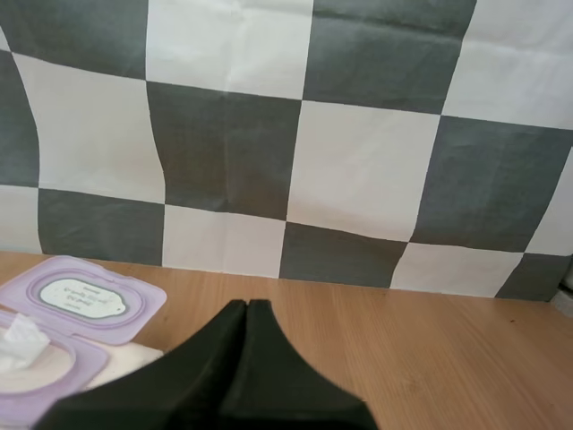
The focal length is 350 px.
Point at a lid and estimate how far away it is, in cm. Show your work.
Location: (72, 296)
Edges: (18, 276), (145, 322)
Span in pixels = sqrt((145 - 18)^2 + (322 - 276)^2) = 135 px
Actual span ≈ 10.6 cm
Depth = focal length * actual span / span in pixels = 350 * 10.6 / 135 = 27.5 cm
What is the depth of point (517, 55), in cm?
35.0
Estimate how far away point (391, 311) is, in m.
0.429
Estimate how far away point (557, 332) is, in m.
0.435
